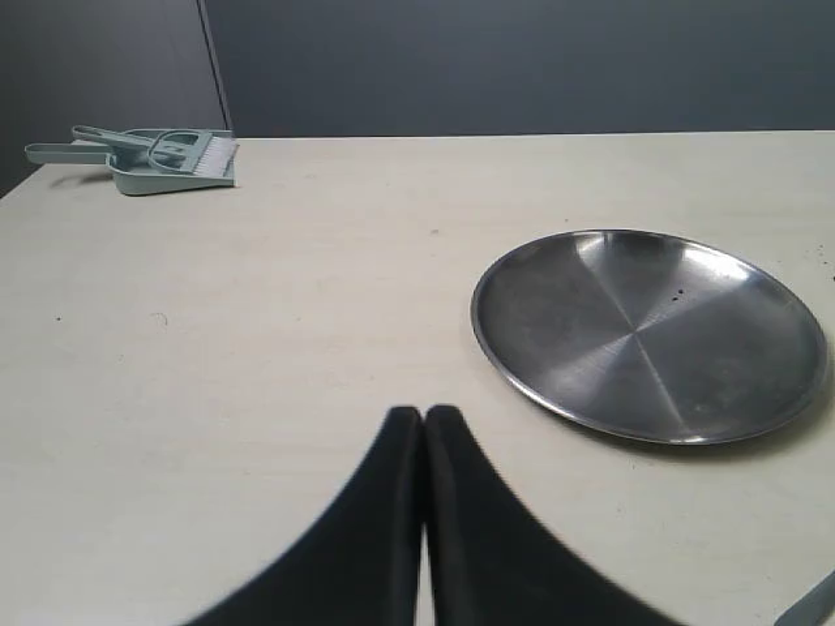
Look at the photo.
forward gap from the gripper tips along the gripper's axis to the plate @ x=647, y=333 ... 10 in
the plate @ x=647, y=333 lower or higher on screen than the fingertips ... Higher
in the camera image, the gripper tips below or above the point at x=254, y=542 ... Above
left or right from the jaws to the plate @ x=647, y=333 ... Right
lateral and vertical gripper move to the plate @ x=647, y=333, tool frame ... 5 in to the right and 4 in down
